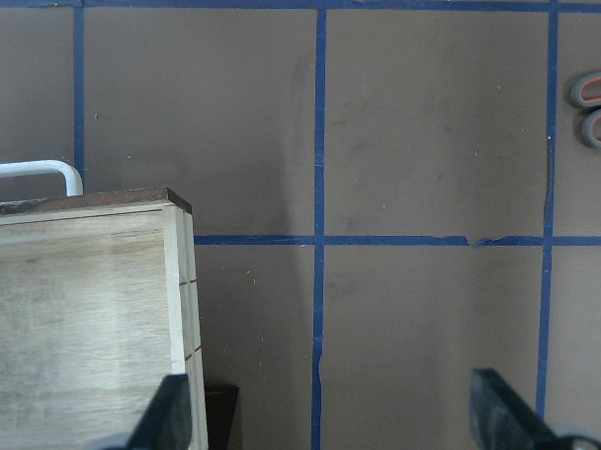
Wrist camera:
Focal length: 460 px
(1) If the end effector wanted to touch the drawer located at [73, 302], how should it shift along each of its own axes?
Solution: 18.6 cm left, 3.5 cm down and 20.0 cm forward
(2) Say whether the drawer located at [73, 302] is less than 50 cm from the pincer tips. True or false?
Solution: true
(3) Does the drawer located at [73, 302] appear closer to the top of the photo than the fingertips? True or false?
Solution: true
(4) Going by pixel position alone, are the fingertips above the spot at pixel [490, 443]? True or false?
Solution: true
